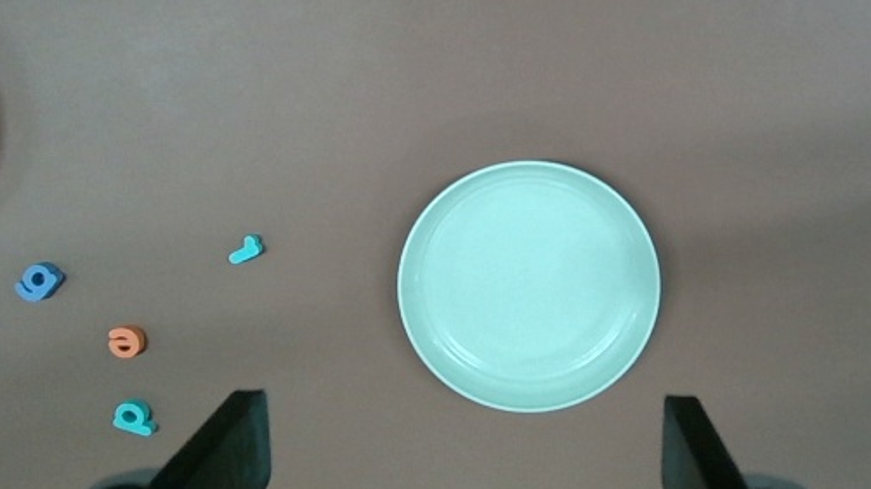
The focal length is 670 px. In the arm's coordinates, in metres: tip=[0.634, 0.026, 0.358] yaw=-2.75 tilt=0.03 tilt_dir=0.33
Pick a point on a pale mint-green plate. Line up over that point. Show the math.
Pale mint-green plate: at (530, 285)
Spot straight below the gripper: (510, 191)
Error right in the image ≈ 0.014 m
Error up in the image ≈ -0.075 m
Image right, in the arm's axes = (cos(yaw), sin(yaw)) = (cos(-2.75), sin(-2.75)) = (-0.924, -0.382)
Image up, in the arm's axes = (-sin(yaw), cos(yaw)) = (0.382, -0.924)
Move = error right · image right + error up · image up = 0.014 · (-0.924, -0.382) + (-0.075) · (0.382, -0.924) = (-0.042, 0.064) m
Target = tip + move = (0.634, 0.026) + (-0.042, 0.064) = (0.592, 0.090) m
Length of the move = √((-0.042)² + 0.064²) = 0.077 m
Lined up to begin with (within 0.02 m)? 0.077 ≥ 0.02, so no
